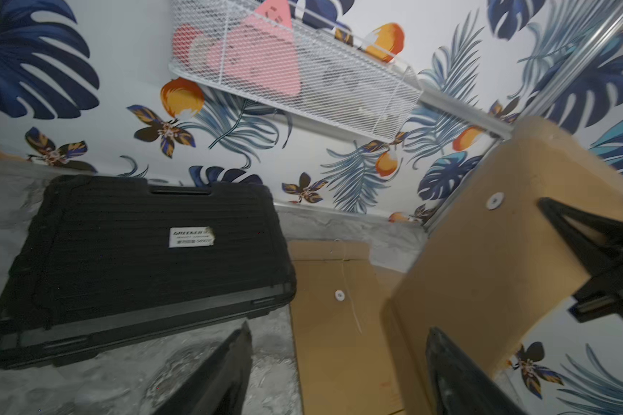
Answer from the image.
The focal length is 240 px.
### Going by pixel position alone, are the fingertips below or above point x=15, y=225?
Below.

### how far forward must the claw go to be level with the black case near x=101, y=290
Approximately 0.172 meters.

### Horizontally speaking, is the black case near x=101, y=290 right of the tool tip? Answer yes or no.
no

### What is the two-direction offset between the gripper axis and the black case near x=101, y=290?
0.307 meters left, then 0.146 meters down.

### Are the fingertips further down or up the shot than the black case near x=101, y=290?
Down.

